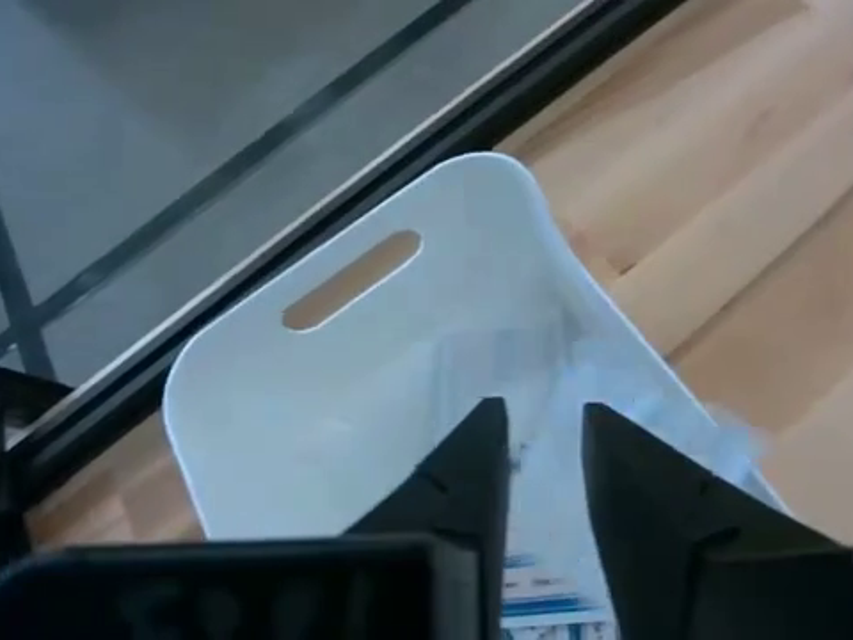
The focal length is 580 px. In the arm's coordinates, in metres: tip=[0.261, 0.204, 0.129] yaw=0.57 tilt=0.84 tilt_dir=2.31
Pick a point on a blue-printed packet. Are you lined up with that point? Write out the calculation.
Blue-printed packet: at (544, 587)
Spot straight below the gripper: (586, 519)
Error right in the picture ≈ -0.017 m
Error up in the picture ≈ -0.022 m
Picture right, in the arm's axes = (cos(yaw), sin(yaw)) = (cos(0.57), sin(0.57)) = (0.842, 0.540)
Picture up, in the arm's axes = (-sin(yaw), cos(yaw)) = (-0.540, 0.842)
Move = error right × picture right + error up × picture up = -0.017 × (0.842, 0.540) + (-0.022) × (-0.540, 0.842) = (-0.002, -0.028) m
New position = tip + move = (0.261, 0.204) + (-0.002, -0.028) = (0.259, 0.176) m
Distance to move = √((-0.002)² + (-0.028)²) = 0.028 m
Lined up (within 0.02 m)? 0.028 ≥ 0.02, so no
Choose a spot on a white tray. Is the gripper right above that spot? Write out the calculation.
White tray: at (368, 356)
Spot straight below the gripper: (586, 519)
Error right in the picture ≈ -0.084 m
Error up in the picture ≈ 0.065 m
Picture right, in the arm's axes = (cos(yaw), sin(yaw)) = (cos(0.57), sin(0.57)) = (0.842, 0.540)
Picture up, in the arm's axes = (-sin(yaw), cos(yaw)) = (-0.540, 0.842)
Move = error right × picture right + error up × picture up = -0.084 × (0.842, 0.540) + 0.065 × (-0.540, 0.842) = (-0.106, 0.009) m
New position = tip + move = (0.261, 0.204) + (-0.106, 0.009) = (0.155, 0.213) m
Distance to move = √((-0.106)² + 0.009²) = 0.106 m
Lined up (within 0.02 m)? 0.106 ≥ 0.02, so no
